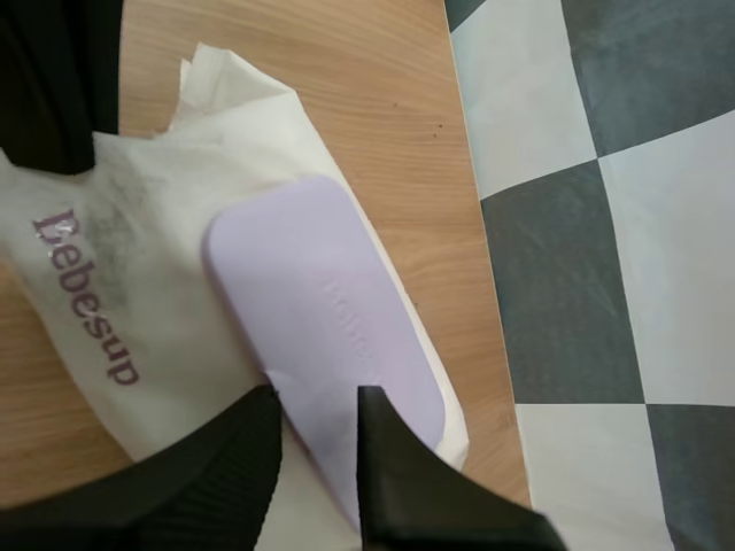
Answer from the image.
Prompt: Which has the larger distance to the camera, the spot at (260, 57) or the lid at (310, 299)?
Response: spot at (260, 57)

